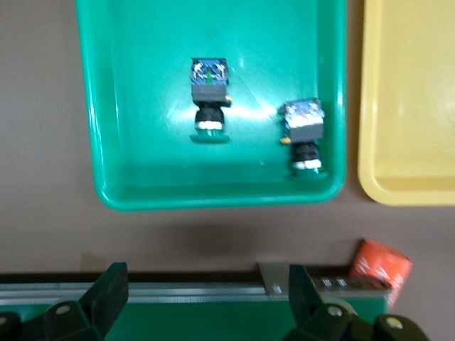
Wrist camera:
[request] Report the green tray @ x=283, y=47's offset above or below the gripper's aim line in the gripper's own frame.
[reply] Jog 7 in up.
[request] If the gripper moves 2 in in the direction it points, is it still short of the green tray @ x=283, y=47, or not? Write 1 for yes and 0 for no.
[reply] 1
[request] What's the lateral misalignment of the yellow tray @ x=407, y=148 relative to the jaws?
[reply] Something like 8 in right.
